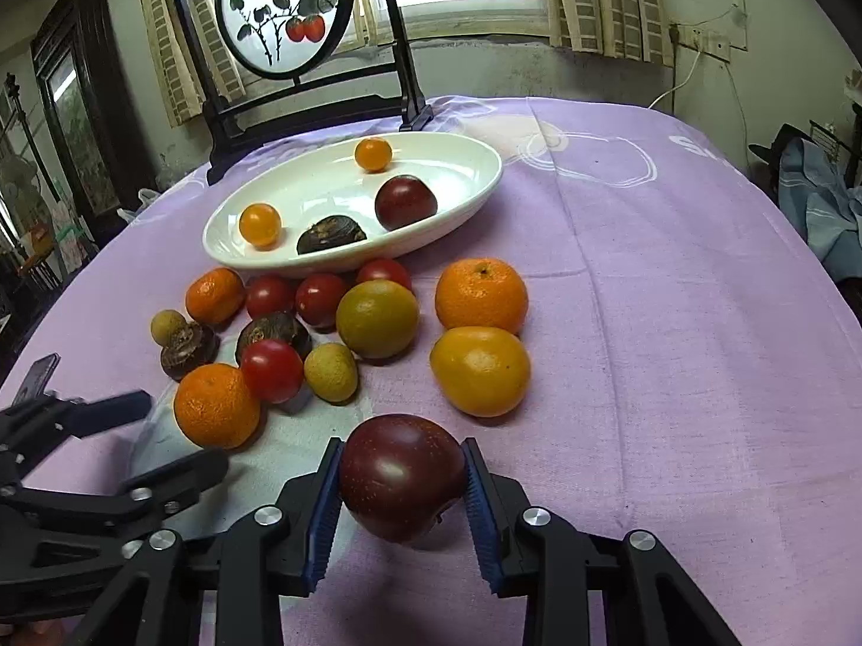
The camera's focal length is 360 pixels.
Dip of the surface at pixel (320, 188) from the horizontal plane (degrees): 7
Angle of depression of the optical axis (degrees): 44
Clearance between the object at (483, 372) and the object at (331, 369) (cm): 4
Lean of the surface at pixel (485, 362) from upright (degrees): 72
